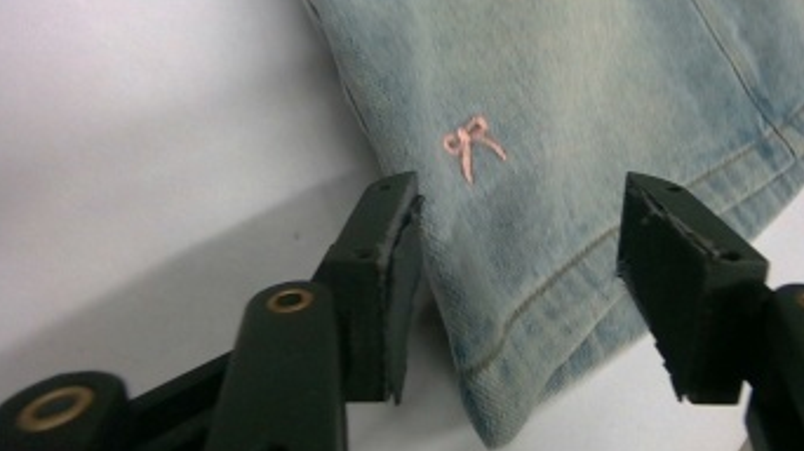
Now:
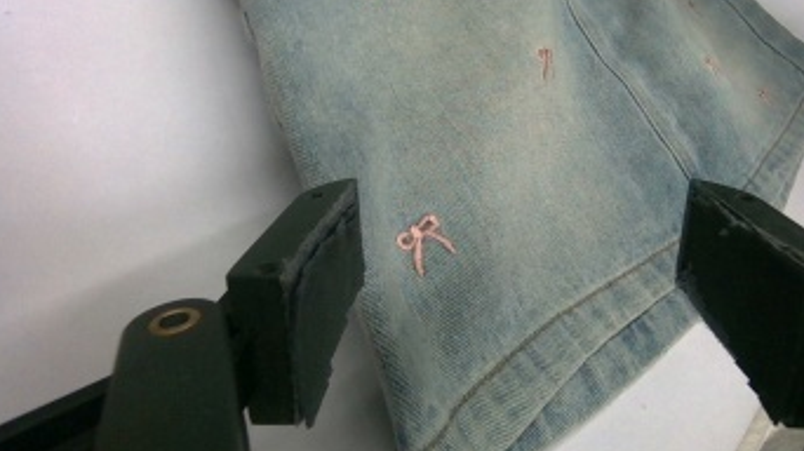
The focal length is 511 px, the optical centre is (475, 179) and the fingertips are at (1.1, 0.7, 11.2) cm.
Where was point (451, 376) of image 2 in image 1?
[502, 290]
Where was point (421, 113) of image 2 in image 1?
[467, 5]
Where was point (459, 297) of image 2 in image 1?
[510, 206]
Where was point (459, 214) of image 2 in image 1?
[510, 117]
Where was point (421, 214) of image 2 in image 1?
[469, 116]
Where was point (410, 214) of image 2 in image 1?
[456, 116]
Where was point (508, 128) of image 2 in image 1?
[563, 24]
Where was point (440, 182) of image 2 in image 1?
[489, 80]
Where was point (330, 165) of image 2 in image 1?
[372, 53]
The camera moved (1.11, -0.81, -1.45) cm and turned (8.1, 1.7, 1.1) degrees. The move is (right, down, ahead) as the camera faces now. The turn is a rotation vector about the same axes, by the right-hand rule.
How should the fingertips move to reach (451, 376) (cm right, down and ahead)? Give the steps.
In image 1: (502, 290)
Lens distortion: small
Corrected for the turn = (502, 290) rotated by (-8.1, -1.7, -1.1) degrees = (491, 368)
Parallax in x = 491 - 451 = 40 px
Pixels from centre = 491 - 475 = 16 px
Depth = (focal length * move right - pixels from centre * move ahead) / parallax = (511 * 1.11 - 16 * (-1.45)) / 40 = (567.21 - (-23.2)) / 40 = 590.41 / 40 = 14.8 cm
Right of the camera = (x - centre x) * depth / focal length = (451 - 475) * 14.8 / 511 = -0.7 cm
Down from the camera = (y - centre y) * depth / focal length = (376 - 179) * 14.8 / 511 = 5.7 cm
Offset = (right, down, depth) - fingertips = (-0.7, 5.7, 14.8) - (1.1, 0.7, 11.2) = (-1.8, 5.0, 3.6) cm
Between the fingers? no
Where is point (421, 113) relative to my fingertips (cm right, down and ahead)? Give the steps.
In image 1: (467, 5)
Lens distortion: small
Corrected for the turn = (467, 5) rotated by (-8.1, -1.7, -1.1) degrees = (450, 83)
Parallax in y = 83 - 113 = -30 px
Pixels from centre = 83 - 179 = -96 px
Depth = (focal length * move down - pixels from centre * move ahead) / parallax = (511 * (-0.81) - (-96) * (-1.45)) / (-30) = (-413.91 - 139.2) / (-30) = -553.11 / (-30) = 18.4 cm
Right of the camera = (x - centre x) * depth / focal length = (421 - 475) * 18.4 / 511 = -1.9 cm
Down from the camera = (y - centre y) * depth / focal length = (113 - 179) * 18.4 / 511 = -2.4 cm
Offset = (right, down, depth) - fingertips = (-1.9, -2.4, 18.4) - (1.1, 0.7, 11.2) = (-3.0, -3.1, 7.2) cm
Between the fingers? no
